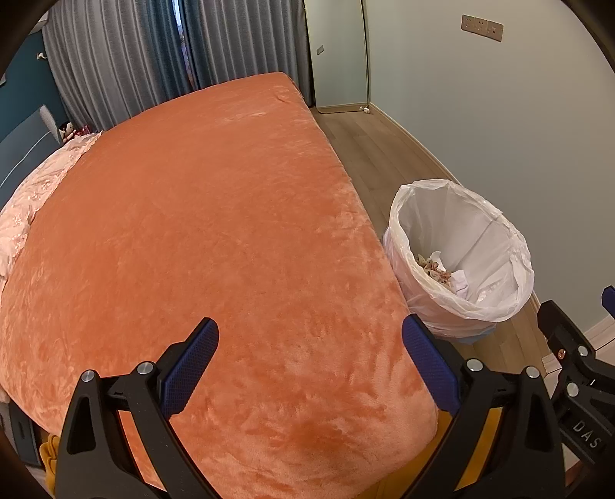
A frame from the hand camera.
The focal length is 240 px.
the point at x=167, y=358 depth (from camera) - 6 cm
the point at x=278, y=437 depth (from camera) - 18 cm
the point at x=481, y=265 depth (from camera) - 37 cm
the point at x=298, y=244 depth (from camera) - 33 cm
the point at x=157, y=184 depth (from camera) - 49 cm
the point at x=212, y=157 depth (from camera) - 52 cm
